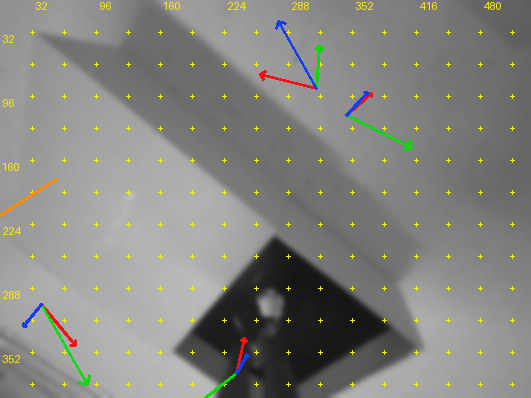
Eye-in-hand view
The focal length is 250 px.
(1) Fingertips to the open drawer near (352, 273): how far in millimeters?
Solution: 50 millimetres
